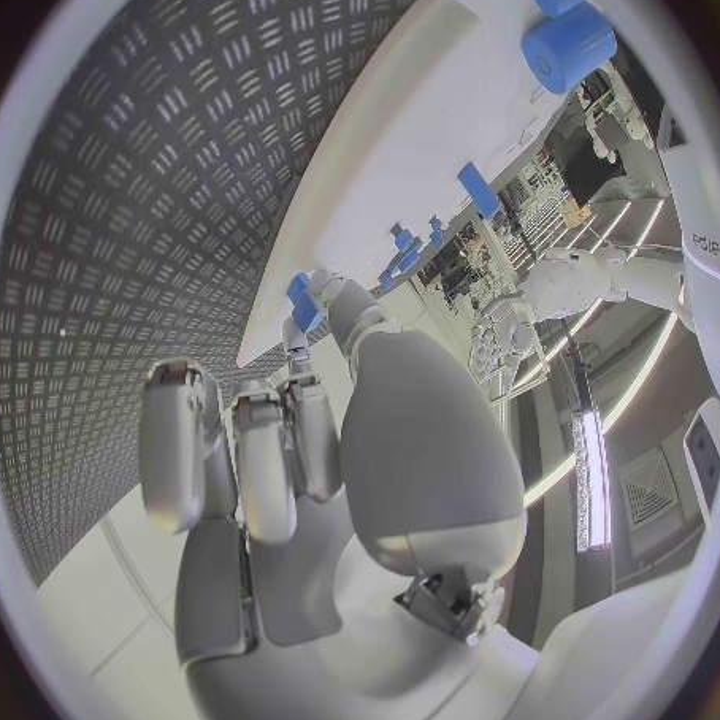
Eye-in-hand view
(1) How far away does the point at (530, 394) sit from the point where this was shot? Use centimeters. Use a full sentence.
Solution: The point at (530, 394) lies at roughly 250.5 cm from the camera.
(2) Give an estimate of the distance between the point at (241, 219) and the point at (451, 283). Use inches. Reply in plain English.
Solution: Straight-line distance, the point at (241, 219) to the point at (451, 283): 80.2 in.
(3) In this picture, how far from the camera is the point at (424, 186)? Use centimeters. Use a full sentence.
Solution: From where the picture was taken, the point at (424, 186) is about 11.8 cm away.
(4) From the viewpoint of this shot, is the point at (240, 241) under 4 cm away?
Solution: no
